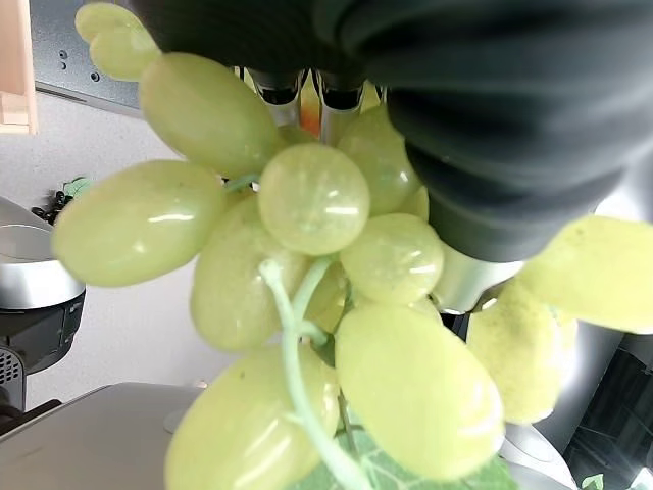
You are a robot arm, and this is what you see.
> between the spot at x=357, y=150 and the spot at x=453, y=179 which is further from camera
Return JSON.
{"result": "spot at x=357, y=150"}
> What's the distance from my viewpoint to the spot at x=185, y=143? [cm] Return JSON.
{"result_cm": 8.0}
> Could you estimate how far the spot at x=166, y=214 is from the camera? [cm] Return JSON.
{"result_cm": 7.6}
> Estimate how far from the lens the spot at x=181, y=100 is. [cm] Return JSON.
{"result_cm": 7.4}
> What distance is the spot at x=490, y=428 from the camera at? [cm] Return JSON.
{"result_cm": 7.6}
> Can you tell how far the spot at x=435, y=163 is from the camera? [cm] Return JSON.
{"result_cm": 6.7}
